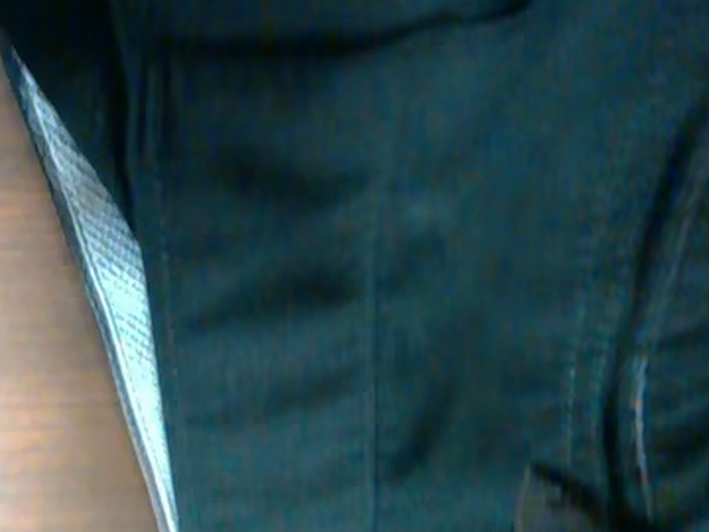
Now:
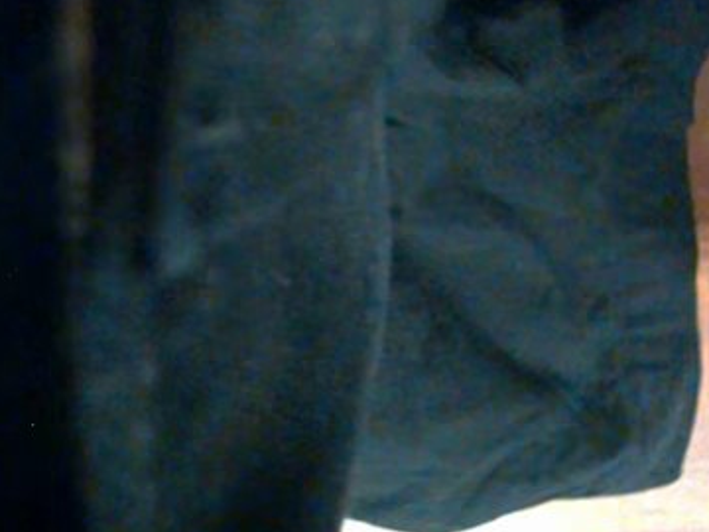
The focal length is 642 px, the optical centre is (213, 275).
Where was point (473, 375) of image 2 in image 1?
out of view
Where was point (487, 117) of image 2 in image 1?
out of view
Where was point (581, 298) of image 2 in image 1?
out of view
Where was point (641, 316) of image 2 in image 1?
out of view
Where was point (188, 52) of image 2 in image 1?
out of view
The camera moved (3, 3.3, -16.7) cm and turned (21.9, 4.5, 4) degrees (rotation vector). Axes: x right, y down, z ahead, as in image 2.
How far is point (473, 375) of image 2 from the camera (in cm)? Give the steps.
Match in image 1: out of view, so can't triangulate
Depth by eye ≈ 32.7 cm
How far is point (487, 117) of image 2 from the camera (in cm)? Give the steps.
Match in image 1: out of view, so can't triangulate
Depth by eye ≈ 31.1 cm
